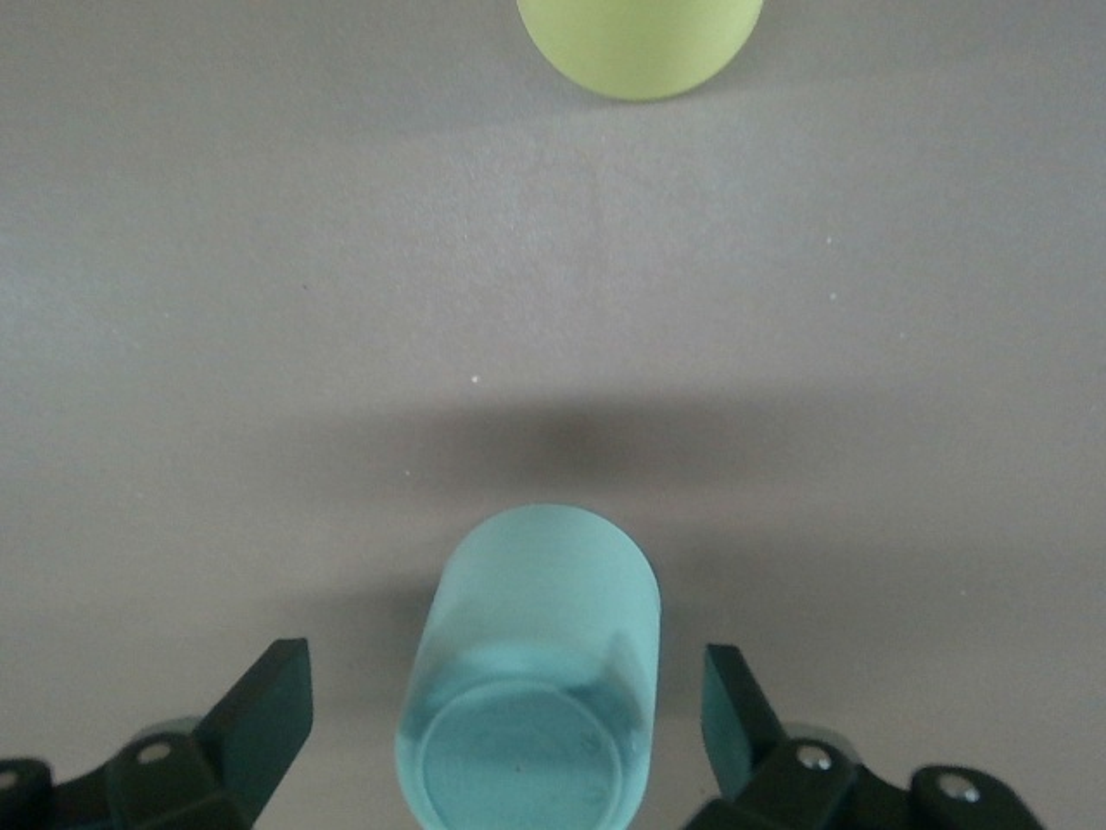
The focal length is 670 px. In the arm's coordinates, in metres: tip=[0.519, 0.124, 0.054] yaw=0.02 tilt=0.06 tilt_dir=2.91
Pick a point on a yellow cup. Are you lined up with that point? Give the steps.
Yellow cup: pixel (635, 51)
Where the gripper would land: (513, 661)
Gap right in the picture ≈ 0.032 m
Gap up in the picture ≈ 0.155 m
Picture right, in the arm's axes = (cos(yaw), sin(yaw)) = (cos(0.02), sin(0.02)) = (1.000, 0.020)
Picture up, in the arm's axes = (-sin(yaw), cos(yaw)) = (-0.020, 1.000)
Move = gap right × picture right + gap up × picture up = 0.032 × (1.000, 0.020) + 0.155 × (-0.020, 1.000) = (0.029, 0.156) m
Goal = tip + move = (0.519, 0.124) + (0.029, 0.156) = (0.548, 0.280) m
Length of the move = √(0.029² + 0.156²) = 0.159 m
Lined up (within 0.02 m)? 0.159 ≥ 0.02, so no
